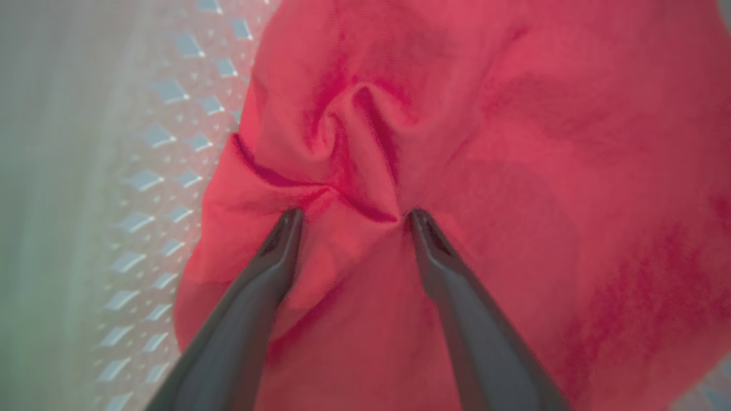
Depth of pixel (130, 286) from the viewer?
about 8.9 centimetres
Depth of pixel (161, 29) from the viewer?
about 6.9 centimetres
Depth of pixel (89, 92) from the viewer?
about 6.0 centimetres
